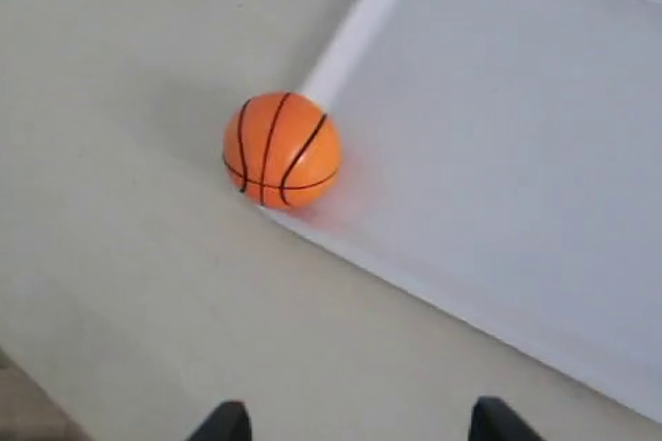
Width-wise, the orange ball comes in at 5.7 centimetres.
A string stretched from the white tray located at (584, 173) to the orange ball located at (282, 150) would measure 14.5 centimetres.
